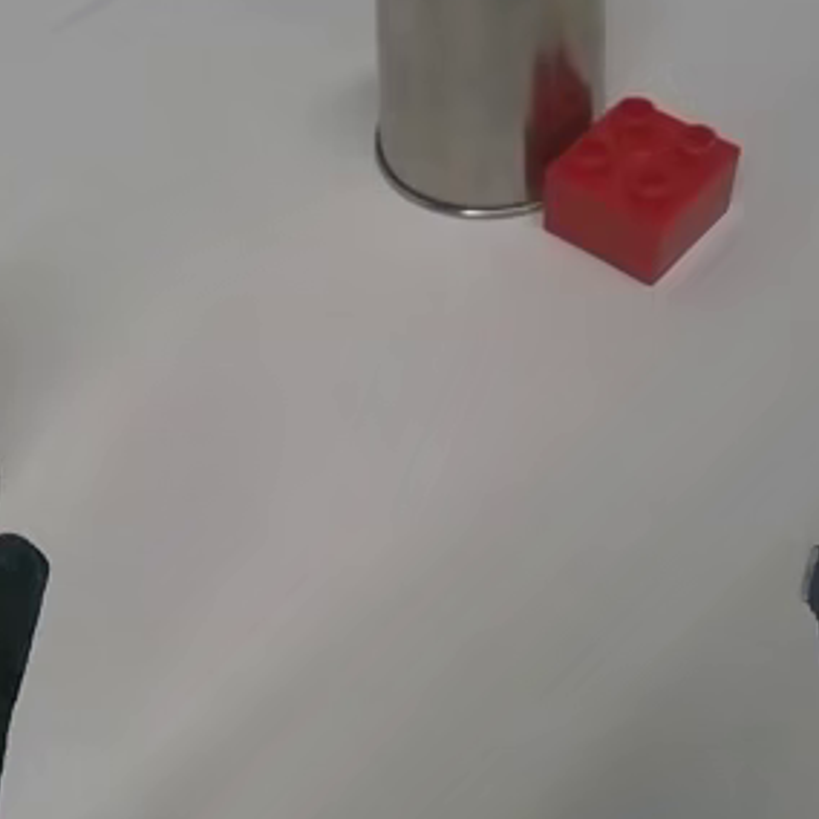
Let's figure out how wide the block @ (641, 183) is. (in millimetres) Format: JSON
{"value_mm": 36}

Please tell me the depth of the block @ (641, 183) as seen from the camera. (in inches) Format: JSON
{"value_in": 9.7}

